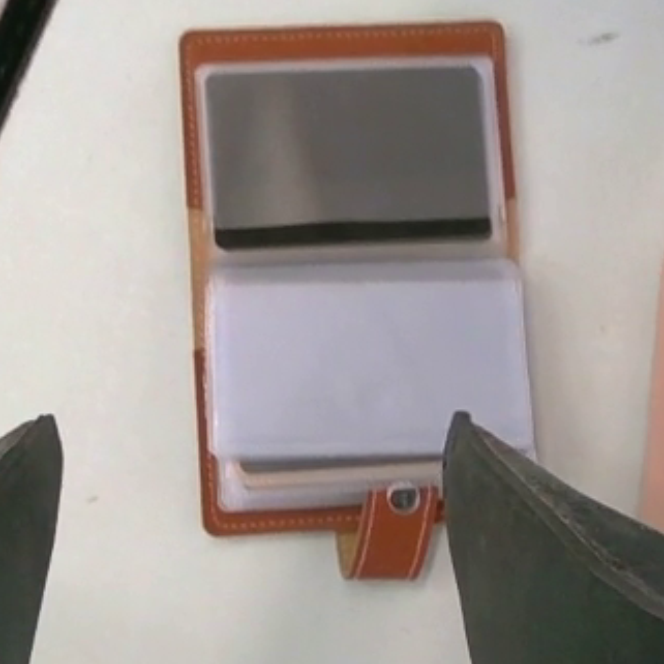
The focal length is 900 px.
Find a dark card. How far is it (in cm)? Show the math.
Pixel: (350, 156)
Endpoints: (206, 160), (485, 149)
Apparent span = √((485 − 206)² + (160 − 149)²) = 279 px
Actual span ≈ 8.8 cm
Distance from the camera = focal length × actual span / apparent span = 900 × 8.8 / 279 = 28.4 cm
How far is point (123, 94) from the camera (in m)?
0.28
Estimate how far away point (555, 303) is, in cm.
28.7
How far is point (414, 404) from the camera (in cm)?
26.0
